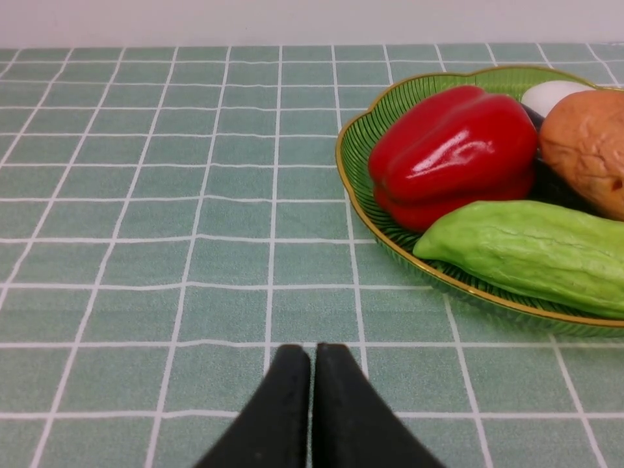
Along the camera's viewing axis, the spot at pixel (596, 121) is 316 millimeters out.
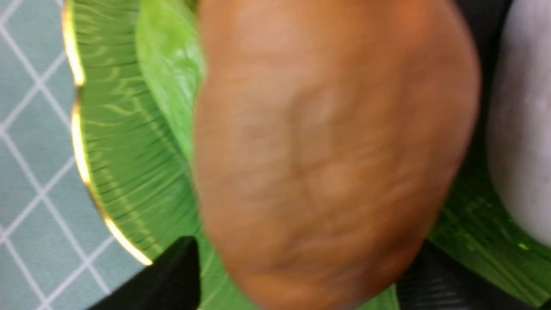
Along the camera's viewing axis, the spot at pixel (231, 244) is 91 millimeters out.
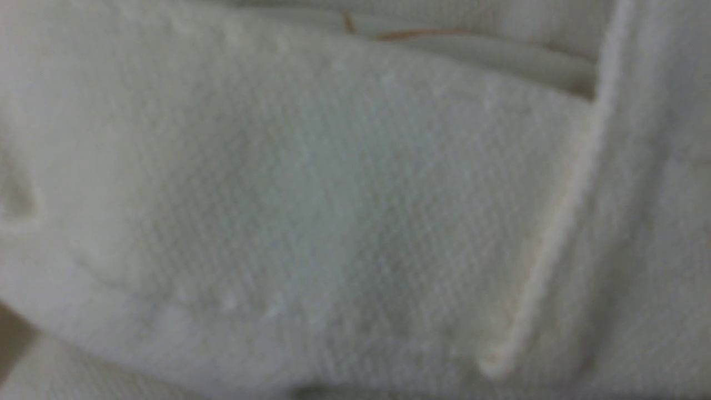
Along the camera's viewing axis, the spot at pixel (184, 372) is 80 millimeters out.
